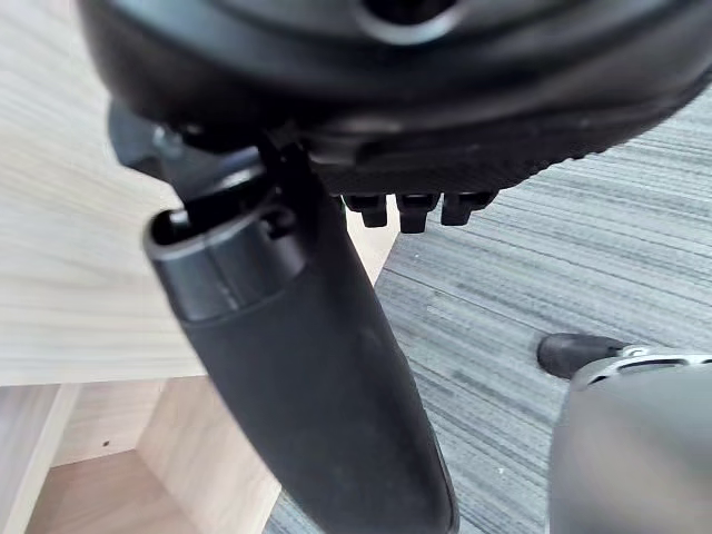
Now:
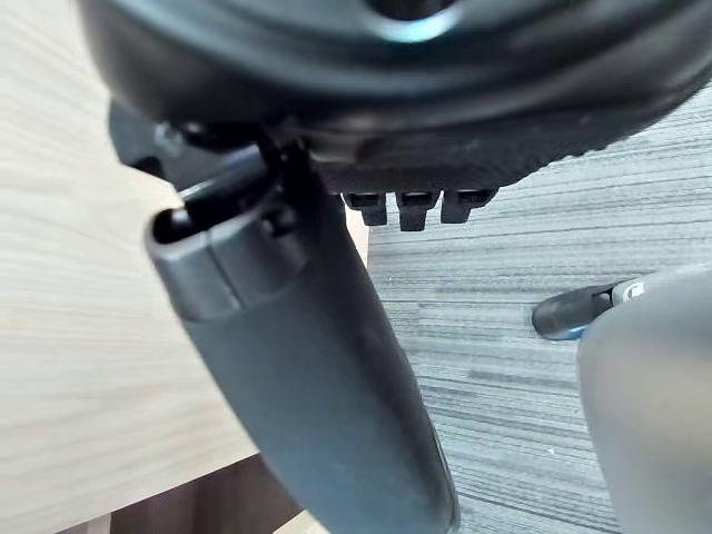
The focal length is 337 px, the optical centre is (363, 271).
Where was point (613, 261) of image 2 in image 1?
[643, 325]
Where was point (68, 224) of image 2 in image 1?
hidden
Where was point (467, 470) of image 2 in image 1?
hidden
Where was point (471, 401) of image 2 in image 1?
[445, 398]
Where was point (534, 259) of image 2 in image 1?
[565, 292]
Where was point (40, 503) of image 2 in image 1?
[26, 356]
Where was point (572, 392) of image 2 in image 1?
[545, 427]
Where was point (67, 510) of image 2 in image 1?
[50, 369]
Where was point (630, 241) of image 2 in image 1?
[669, 312]
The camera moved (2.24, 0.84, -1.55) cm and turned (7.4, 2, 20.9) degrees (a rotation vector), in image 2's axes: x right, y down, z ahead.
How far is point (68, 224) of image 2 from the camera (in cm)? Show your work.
Same point in image 1: hidden, so can't triangulate
Estimated depth ≈ 23.9 cm
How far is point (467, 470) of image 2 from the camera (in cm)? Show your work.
Same point in image 1: hidden, so can't triangulate
Estimated depth ≈ 57.1 cm
